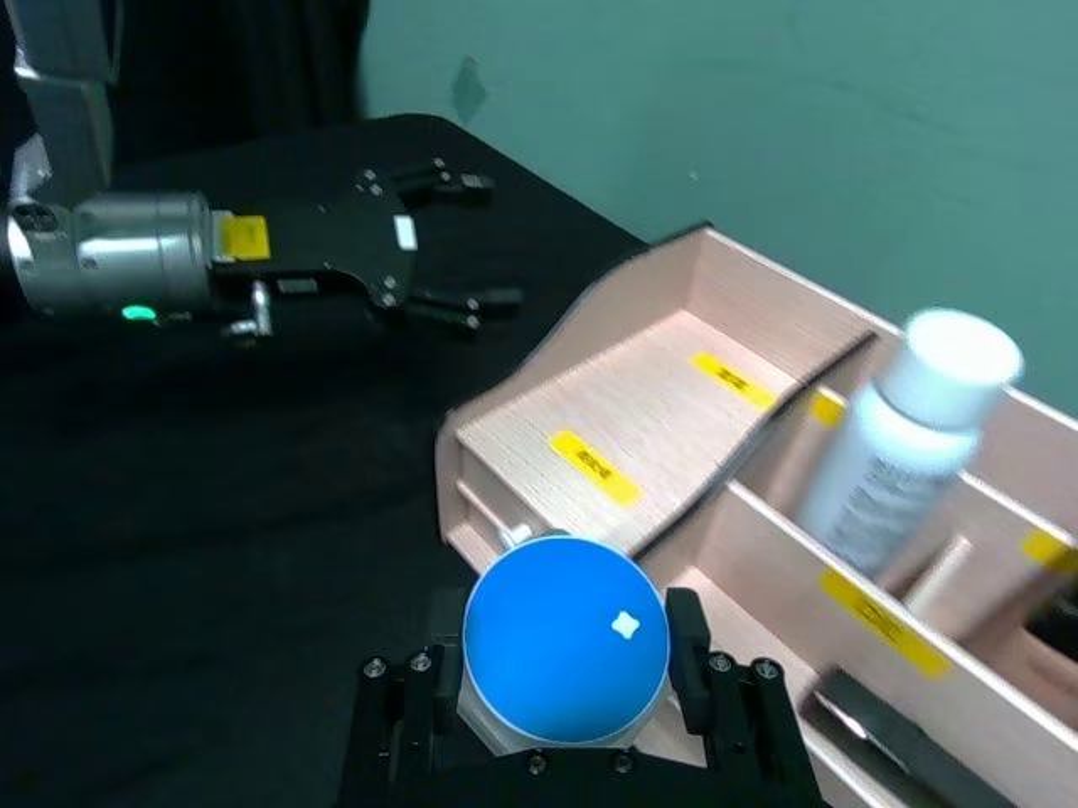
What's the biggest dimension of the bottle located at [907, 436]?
3.9 in
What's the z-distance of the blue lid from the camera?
6.0 in
